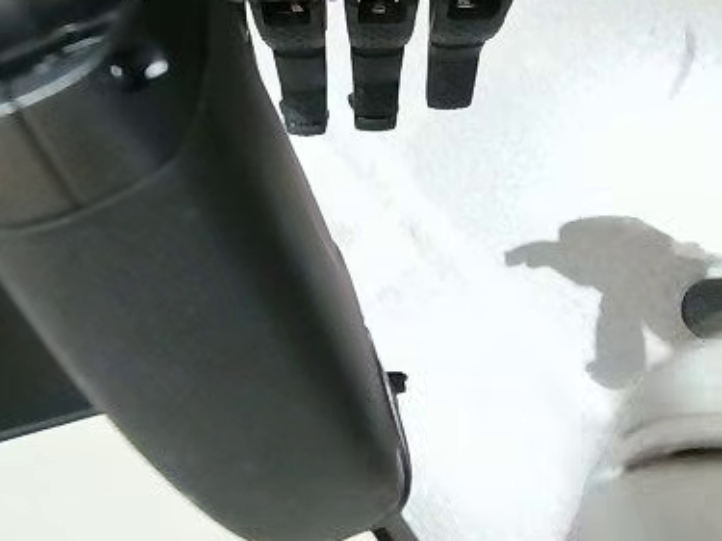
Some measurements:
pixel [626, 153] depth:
22.8 inches
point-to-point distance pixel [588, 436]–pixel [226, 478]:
22.6 inches
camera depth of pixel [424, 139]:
26.5 inches
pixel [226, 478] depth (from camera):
3.2 inches
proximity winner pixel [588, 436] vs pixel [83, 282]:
pixel [83, 282]
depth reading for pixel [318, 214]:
3.0 inches
